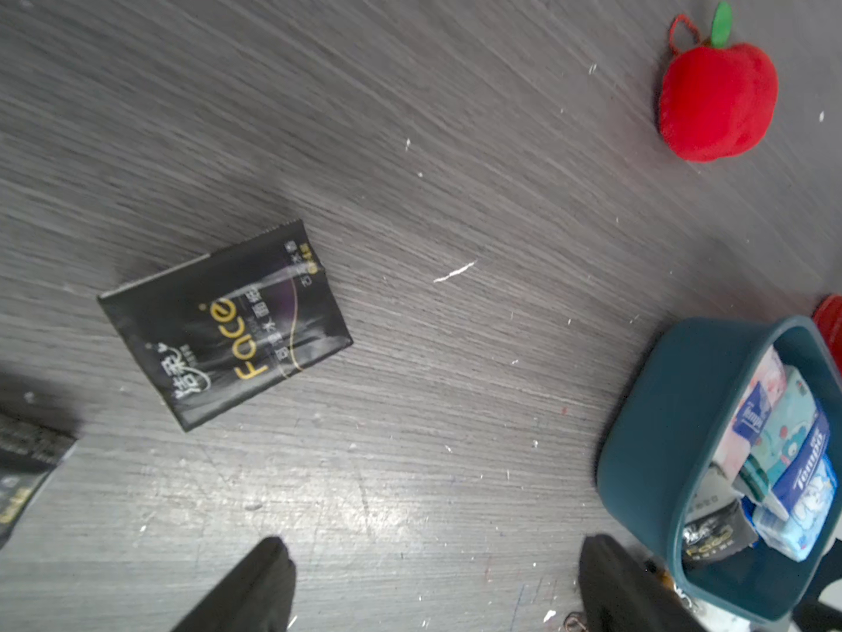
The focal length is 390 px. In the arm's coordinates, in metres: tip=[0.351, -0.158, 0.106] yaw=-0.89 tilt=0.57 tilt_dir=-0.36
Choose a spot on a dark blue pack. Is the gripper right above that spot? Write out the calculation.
Dark blue pack: pixel (804, 462)
Going straight down, the gripper lands at: (329, 426)
Offset right in the image ≈ 0.312 m
Offset up in the image ≈ -0.063 m
Image right, in the arm's axes = (cos(yaw), sin(yaw)) = (cos(-0.89), sin(-0.89)) = (0.629, -0.777)
Image up, in the arm's axes = (-sin(yaw), cos(yaw)) = (0.777, 0.629)
Move = offset right · image right + offset up · image up = 0.312 · (0.629, -0.777) + (-0.063) · (0.777, 0.629) = (0.147, -0.282) m
Target = tip + move = (0.351, -0.158) + (0.147, -0.282) = (0.498, -0.440) m
Distance to move = √(0.147² + (-0.282)²) = 0.318 m
Lined up (within 0.02 m)? 0.318 ≥ 0.02, so no
